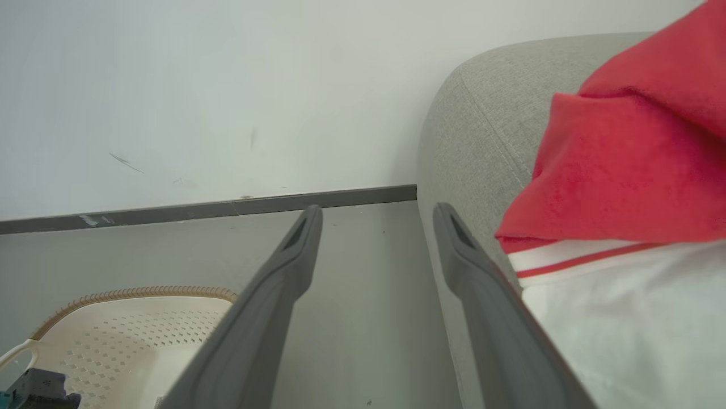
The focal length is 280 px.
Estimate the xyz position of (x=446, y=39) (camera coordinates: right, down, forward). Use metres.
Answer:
(0.109, -0.213, 0.360)

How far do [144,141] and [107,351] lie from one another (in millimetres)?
326

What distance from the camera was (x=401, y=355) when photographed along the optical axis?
1.321 feet

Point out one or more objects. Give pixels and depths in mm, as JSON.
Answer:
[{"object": "pale wall", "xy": [227, 85], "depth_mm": 399}]

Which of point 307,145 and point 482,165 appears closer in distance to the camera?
point 482,165

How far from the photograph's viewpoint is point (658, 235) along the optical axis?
3.92 inches

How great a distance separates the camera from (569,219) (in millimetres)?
118

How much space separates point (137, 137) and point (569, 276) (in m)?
0.594

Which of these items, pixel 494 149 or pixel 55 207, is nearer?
pixel 494 149

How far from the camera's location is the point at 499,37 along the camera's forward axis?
1.175 feet

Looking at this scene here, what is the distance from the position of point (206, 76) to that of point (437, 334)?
49.9 centimetres

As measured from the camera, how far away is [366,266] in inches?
19.75

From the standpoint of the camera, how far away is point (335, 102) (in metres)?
0.424

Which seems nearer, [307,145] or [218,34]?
[218,34]

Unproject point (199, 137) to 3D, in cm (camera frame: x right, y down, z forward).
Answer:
(-27.1, -11.0, 46.4)

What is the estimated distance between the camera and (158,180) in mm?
533

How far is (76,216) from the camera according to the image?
605mm

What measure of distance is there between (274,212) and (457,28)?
1.528ft
